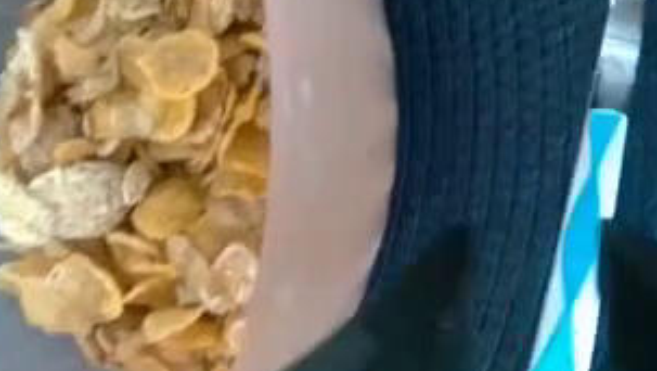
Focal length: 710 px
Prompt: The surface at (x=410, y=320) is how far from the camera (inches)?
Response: From the viewpoint of this photo, the surface at (x=410, y=320) is 2.7 inches away.

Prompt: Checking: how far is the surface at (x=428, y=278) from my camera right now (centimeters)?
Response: In camera coordinates, the surface at (x=428, y=278) has a depth of 8.0 centimeters.

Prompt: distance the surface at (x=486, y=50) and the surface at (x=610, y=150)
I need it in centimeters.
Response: The estimated distance from the surface at (x=610, y=150) to the surface at (x=486, y=50) is 3.4 centimeters.

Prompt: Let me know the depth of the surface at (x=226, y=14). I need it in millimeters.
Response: The z-distance from the camera to the surface at (x=226, y=14) is 137 millimeters.

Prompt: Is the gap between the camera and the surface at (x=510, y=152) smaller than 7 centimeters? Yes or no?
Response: No.

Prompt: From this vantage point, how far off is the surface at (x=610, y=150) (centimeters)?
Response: From the viewpoint of this photo, the surface at (x=610, y=150) is 11.9 centimeters away.

